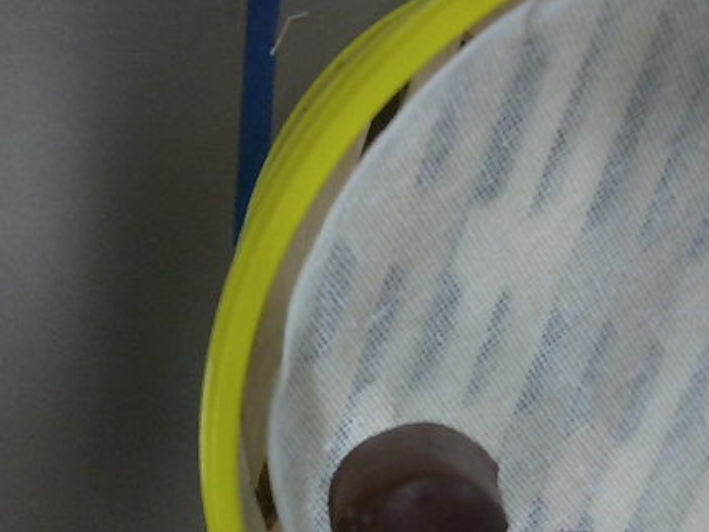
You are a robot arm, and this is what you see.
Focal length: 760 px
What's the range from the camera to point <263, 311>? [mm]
168
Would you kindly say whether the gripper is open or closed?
That can't be determined from this photo, as the gripper's jaws aren't clearly visible.
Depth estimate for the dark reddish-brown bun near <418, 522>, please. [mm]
143
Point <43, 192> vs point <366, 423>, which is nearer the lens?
point <366, 423>
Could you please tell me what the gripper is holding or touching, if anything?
I can't tell, because no gripper fingers or jaws can be clearly made out in this view.
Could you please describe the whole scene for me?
A round container with a bright yellow rim is seen up close, with a whitish, fabric-like layer marked by grey diagonal streaks inside the rim. A smooth, rounded, dark reddish-brown object is at the bottom of the view. To the left is a plain grey surface with a blue strip running along it and a small pale sliver near the top.
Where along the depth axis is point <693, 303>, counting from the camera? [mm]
192
